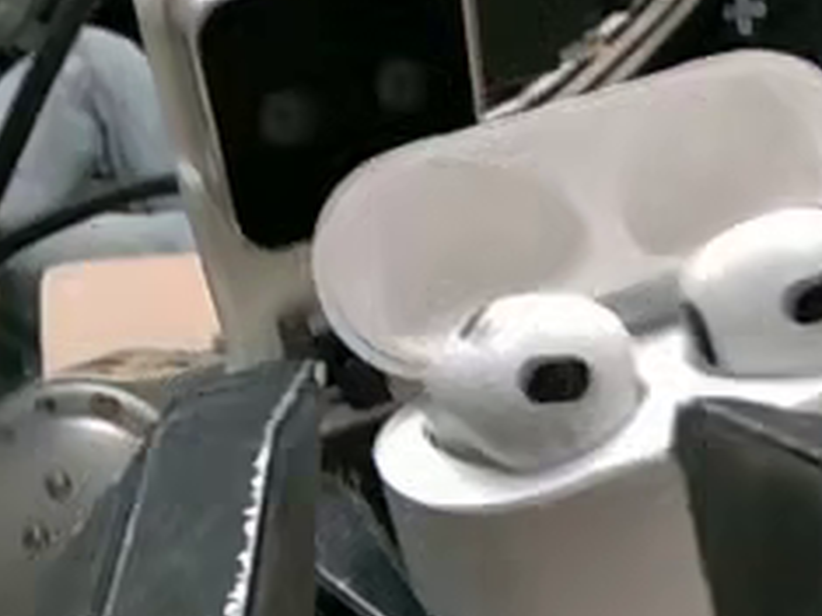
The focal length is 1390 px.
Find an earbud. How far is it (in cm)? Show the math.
Pixel: (533, 386)
Edges: (533, 295), (533, 470)
Size in the image = 470 - 295 = 175 px
True size ≈ 1.7 cm
Depth = focal length · true size / size in the image = 1390 · 1.7 / 175 = 13.5 cm
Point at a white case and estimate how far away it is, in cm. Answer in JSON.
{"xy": [711, 152], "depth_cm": 15.4}
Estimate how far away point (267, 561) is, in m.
0.069
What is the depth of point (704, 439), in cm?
9.6
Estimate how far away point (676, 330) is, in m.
0.144
